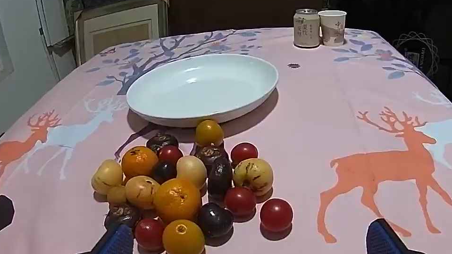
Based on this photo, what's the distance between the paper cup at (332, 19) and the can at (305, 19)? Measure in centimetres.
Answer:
6.6 cm
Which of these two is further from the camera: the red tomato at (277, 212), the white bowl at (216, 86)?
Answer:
The white bowl
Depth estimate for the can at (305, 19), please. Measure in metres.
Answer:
0.643 m
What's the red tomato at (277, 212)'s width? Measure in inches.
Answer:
1.2 in
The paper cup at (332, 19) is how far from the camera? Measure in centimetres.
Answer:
64.2 cm
